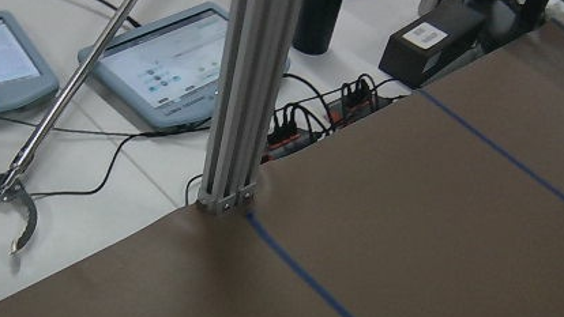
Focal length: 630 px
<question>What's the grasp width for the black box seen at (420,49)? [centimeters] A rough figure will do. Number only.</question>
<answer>10</answer>
